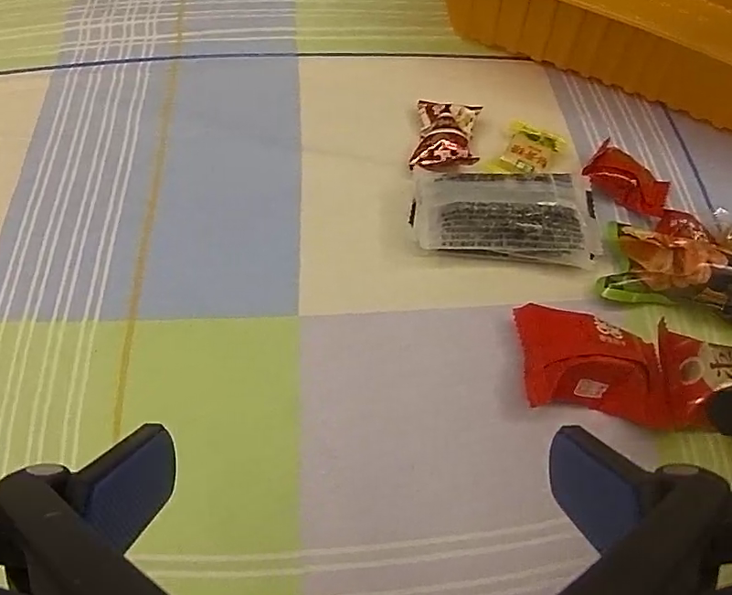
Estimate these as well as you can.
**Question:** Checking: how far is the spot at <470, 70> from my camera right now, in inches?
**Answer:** I'd estimate 15.1 inches.

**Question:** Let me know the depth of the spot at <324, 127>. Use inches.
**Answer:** Approximately 13.8 inches.

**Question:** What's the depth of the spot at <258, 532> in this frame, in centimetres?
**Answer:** It's roughly 23.7 centimetres from the lens.

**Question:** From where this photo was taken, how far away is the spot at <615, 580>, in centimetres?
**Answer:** Estimated at 6.9 centimetres.

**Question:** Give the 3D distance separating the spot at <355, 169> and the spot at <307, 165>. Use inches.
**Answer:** That's roughly 0.9 inches.

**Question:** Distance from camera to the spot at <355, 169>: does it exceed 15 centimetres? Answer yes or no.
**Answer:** Yes

